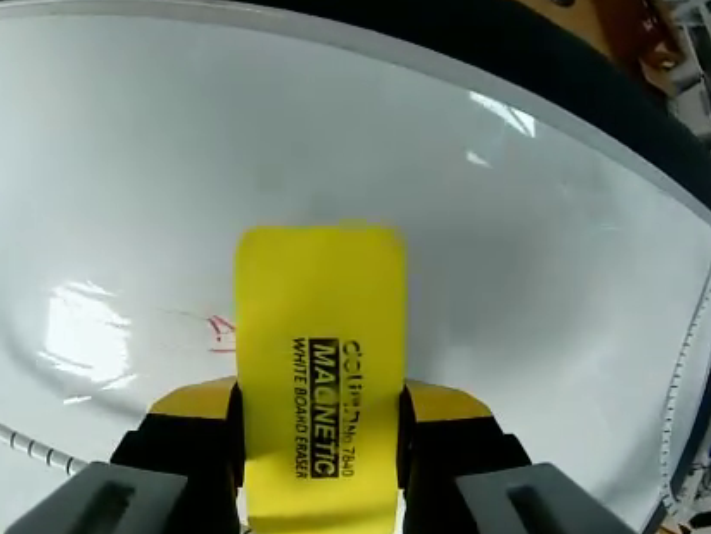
Using depth, how far is the surface at (x=207, y=391) from the eraser seen at (x=321, y=383)? Round it. Don't use digits.
Answer: Three centimetres.
So is the eraser seen at (x=321, y=383) further from the camera than 20 centimetres, would you say?
Answer: No.
What is the distance between the surface at (x=200, y=121) and the surface at (x=167, y=388), measured point to point? Round it. Don't use digits.
Answer: Twelve centimetres.
Please report the distance between the lens and the surface at (x=255, y=233). Round it. Don't use digits.
Answer: Ten centimetres.
What depth would a depth sensor at the camera report for the surface at (x=200, y=121)? Round it. Don't use digits.
Answer: Fourteen centimetres.
